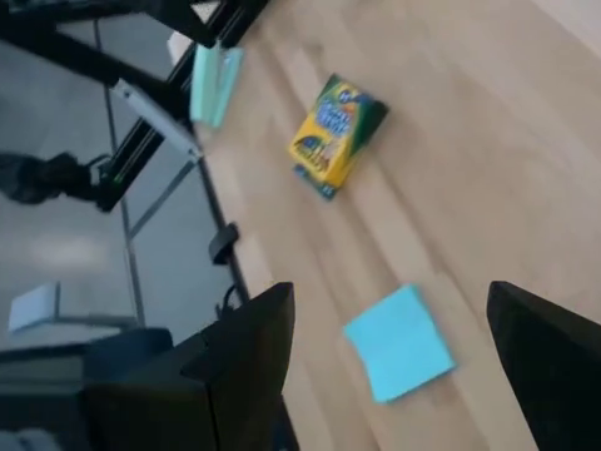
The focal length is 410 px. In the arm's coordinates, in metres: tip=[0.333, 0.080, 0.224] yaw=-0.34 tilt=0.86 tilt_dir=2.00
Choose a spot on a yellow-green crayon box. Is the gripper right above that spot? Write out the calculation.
Yellow-green crayon box: pixel (347, 113)
Where the gripper would land: (569, 309)
Error right in the image ≈ -0.176 m
Error up in the image ≈ 0.194 m
Image right, in the arm's axes = (cos(yaw), sin(yaw)) = (cos(-0.34), sin(-0.34)) = (0.943, -0.333)
Image up, in the arm's axes = (-sin(yaw), cos(yaw)) = (0.333, 0.943)
Move = error right × image right + error up × image up = -0.176 × (0.943, -0.333) + 0.194 × (0.333, 0.943) = (-0.101, 0.242) m
Goal = tip + move = (0.333, 0.080) + (-0.101, 0.242) = (0.232, 0.322) m
Distance to move = √((-0.101)² + 0.242²) = 0.262 m
Lined up (within 0.02 m)? 0.262 ≥ 0.02, so no
